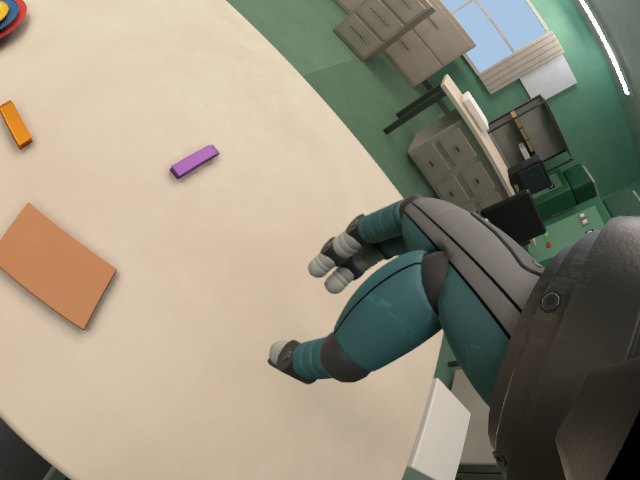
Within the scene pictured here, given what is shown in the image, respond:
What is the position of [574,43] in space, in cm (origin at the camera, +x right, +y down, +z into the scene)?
(433.3, -334.6, 304.6)

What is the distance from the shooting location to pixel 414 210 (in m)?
0.10

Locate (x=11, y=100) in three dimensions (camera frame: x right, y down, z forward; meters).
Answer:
(-0.422, -0.191, 0.225)

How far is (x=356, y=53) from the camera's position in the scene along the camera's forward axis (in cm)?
308.1

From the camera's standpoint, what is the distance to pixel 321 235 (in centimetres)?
53.0

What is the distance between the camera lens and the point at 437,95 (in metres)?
2.25

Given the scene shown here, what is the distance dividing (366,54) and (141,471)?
3772mm

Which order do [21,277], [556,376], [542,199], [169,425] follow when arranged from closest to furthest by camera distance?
1. [556,376]
2. [21,277]
3. [169,425]
4. [542,199]

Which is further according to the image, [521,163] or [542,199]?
[542,199]

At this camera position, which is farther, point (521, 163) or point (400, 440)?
point (521, 163)

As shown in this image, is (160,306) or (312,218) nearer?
(160,306)

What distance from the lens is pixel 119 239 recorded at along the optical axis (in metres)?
0.30

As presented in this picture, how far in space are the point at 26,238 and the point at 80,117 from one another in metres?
0.19

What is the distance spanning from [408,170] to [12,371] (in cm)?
291.4

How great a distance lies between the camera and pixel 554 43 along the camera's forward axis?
319.1cm

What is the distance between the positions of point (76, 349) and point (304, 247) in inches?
14.36

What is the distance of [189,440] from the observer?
271mm

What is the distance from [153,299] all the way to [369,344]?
0.31 meters

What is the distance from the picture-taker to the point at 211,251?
1.255ft

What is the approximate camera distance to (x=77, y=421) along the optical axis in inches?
7.83

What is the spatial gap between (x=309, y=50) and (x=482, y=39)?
3.62m

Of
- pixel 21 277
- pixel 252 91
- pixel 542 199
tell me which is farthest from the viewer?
pixel 542 199

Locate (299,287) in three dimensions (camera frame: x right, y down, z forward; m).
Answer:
(-0.031, 0.073, 0.458)
